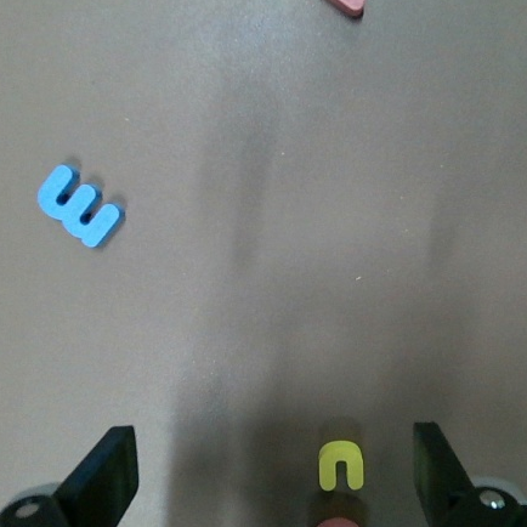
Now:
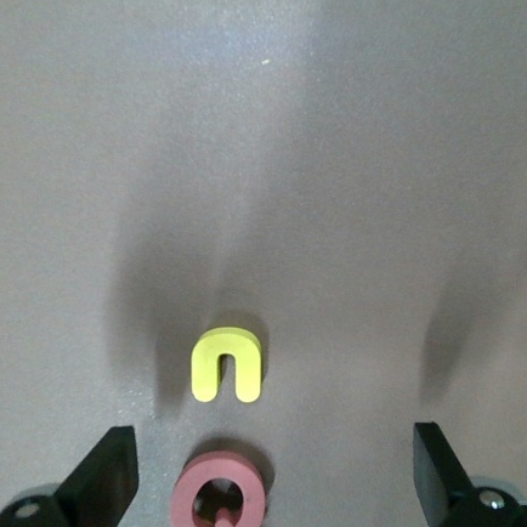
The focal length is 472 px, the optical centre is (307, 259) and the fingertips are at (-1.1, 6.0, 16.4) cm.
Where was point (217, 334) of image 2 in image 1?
[335, 449]
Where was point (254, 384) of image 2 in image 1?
[359, 478]
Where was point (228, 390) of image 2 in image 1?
[343, 482]
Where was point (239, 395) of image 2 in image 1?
[350, 485]
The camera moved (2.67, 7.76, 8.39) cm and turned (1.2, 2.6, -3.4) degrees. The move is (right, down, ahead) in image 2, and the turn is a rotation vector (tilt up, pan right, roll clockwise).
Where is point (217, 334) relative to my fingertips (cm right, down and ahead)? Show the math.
Match in image 1: (335, 449)
Lens distortion: small
With the camera's turn undone = (335, 449) rotated by (-1.2, -2.6, 3.4) degrees = (302, 461)
Parallax in y = 461 - 334 = 127 px
Pixels from centre = 461 - 259 = 202 px
Depth = (focal length × move down - pixels from centre × move ahead) / parallax = (472 × 7.76 - 202 × 8.39) / 127 = (3662.72 - 1694.78) / 127 = 1967.94 / 127 = 15.5 cm
Right of the camera = (x - centre x) × depth / focal length = (217 - 307) × 15.5 / 472 = -3.0 cm
Down from the camera = (y - centre y) × depth / focal length = (334 - 259) × 15.5 / 472 = 2.5 cm
From the fingertips = (right, down, depth) - fingertips = (-3.0, 2.5, 15.5) - (-1.1, 6.0, 16.4) = (-1.9, -3.5, -0.9) cm
If I closed now, would that point be between the fingertips? no
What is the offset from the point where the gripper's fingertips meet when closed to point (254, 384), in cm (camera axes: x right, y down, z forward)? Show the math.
Match in image 1: (359, 478)
Lens distortion: small
With the camera's turn undone = (359, 478) rotated by (-1.2, -2.6, 3.4) degrees = (324, 491)
Parallax in y = 491 - 384 = 107 px
Pixels from centre = 491 - 259 = 232 px
Depth = (focal length × move down - pixels from centre × move ahead) / parallax = (472 × 7.76 - 232 × 8.39) / 107 = (3662.72 - 1946.48) / 107 = 1716.24 / 107 = 16.0 cm
Right of the camera = (x - centre x) × depth / focal length = (254 - 307) × 16.0 / 472 = -1.8 cm
Down from the camera = (y - centre y) × depth / focal length = (384 - 259) × 16.0 / 472 = 4.2 cm
From the fingertips = (right, down, depth) - fingertips = (-1.8, 4.2, 16.0) - (-1.1, 6.0, 16.4) = (-0.7, -1.8, -0.4) cm
If I closed now, would that point be between the fingertips? maybe
